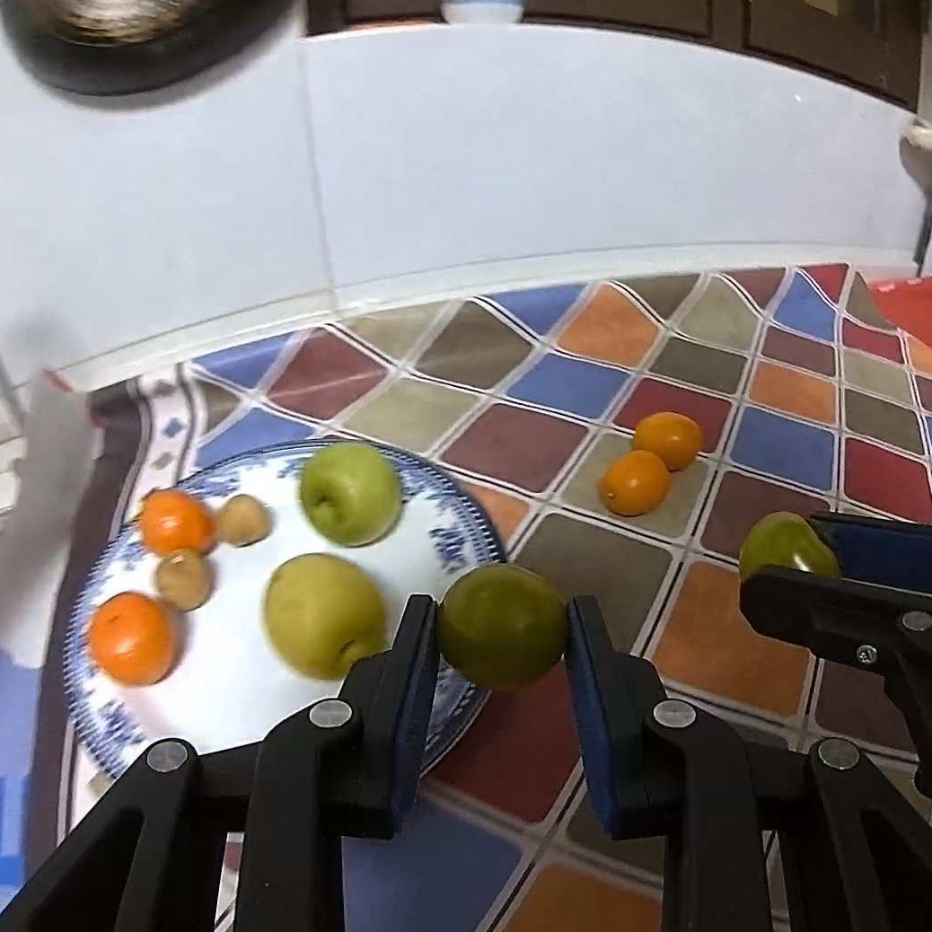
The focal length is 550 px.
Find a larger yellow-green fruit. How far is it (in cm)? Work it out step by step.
Position in the image: (499, 620)
Opposite edges: (437, 626), (567, 626)
Size in the image = 567 − 437 = 130 px
Physical size ≈ 2.7 cm
Distance = focal length × physical size ÷ size in the image = 550 × 2.7 ÷ 130 = 11.4 cm
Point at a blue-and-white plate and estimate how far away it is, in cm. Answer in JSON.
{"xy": [230, 685], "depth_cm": 19.8}
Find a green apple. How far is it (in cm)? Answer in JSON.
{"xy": [325, 616], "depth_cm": 18.4}
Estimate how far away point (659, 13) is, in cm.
35.5
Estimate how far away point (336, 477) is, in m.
0.238
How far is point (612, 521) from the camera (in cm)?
27.4
